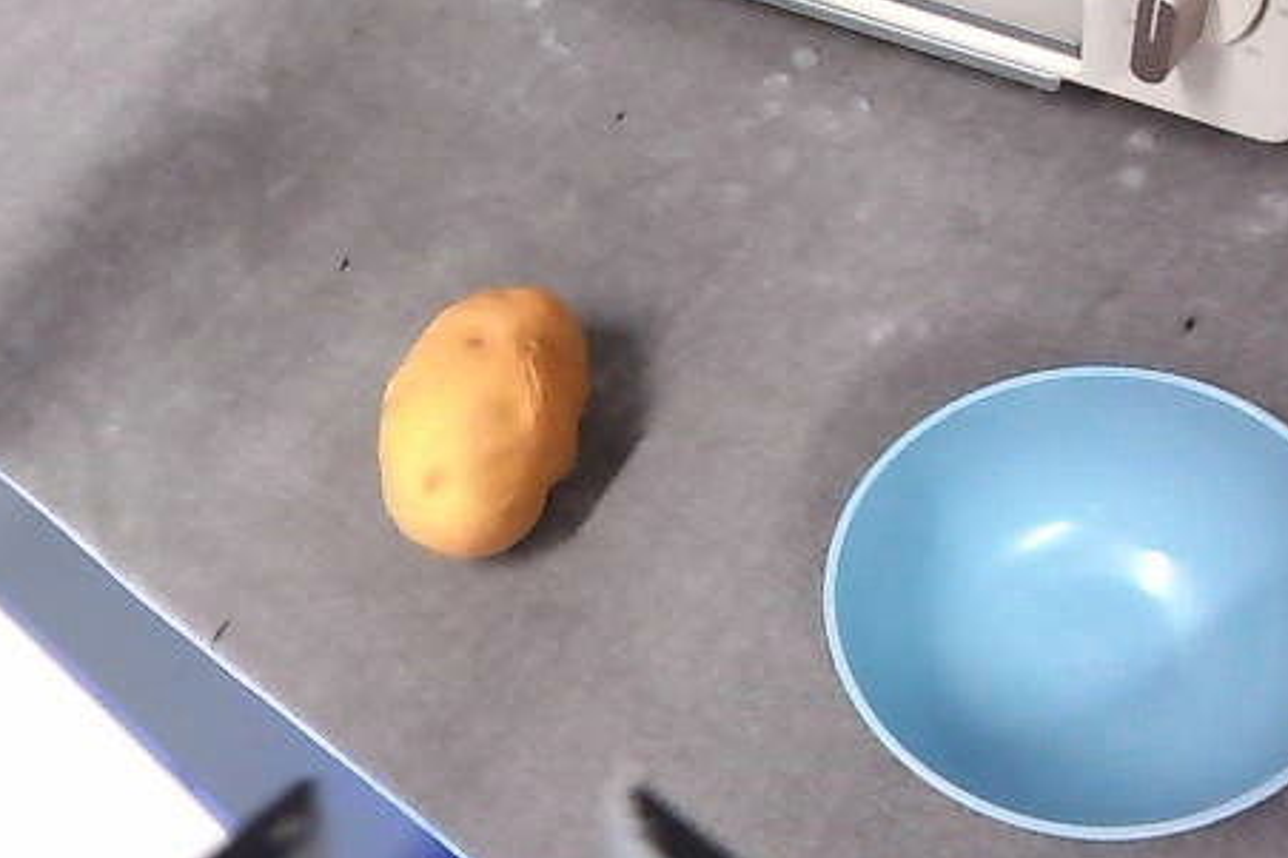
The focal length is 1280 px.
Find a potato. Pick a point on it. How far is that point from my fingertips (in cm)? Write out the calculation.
Where the fingertips would meet: at (466, 810), depth ≈ 13.4 cm
Potato: at (485, 420), depth ≈ 40.0 cm
Forward = object depth − fingertip depth = 40.0 − 13.4 = 26.6 cm
Right of the fingertips ≈ 0.6 cm
Down from the fingertips ≈ -7.0 cm
Distance = √(forward² + right² + down²) = √(26.6² + 0.6² + (-7.0)²) = 27.5 cm
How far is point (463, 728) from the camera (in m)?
0.421
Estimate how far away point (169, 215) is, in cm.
56.9
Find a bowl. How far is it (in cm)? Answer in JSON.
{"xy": [1092, 597], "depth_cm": 36.1}
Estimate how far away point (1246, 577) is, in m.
0.338
